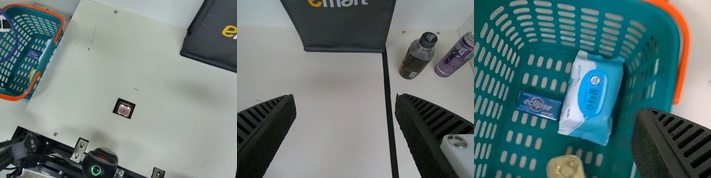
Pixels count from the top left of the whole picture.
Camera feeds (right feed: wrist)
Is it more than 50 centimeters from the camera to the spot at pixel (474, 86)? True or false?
False
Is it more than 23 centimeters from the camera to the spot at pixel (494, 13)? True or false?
True
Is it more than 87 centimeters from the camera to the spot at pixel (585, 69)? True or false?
False
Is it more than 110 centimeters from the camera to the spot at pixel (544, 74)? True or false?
False
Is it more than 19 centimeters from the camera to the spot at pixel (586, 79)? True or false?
True
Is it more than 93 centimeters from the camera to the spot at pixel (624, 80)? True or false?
False
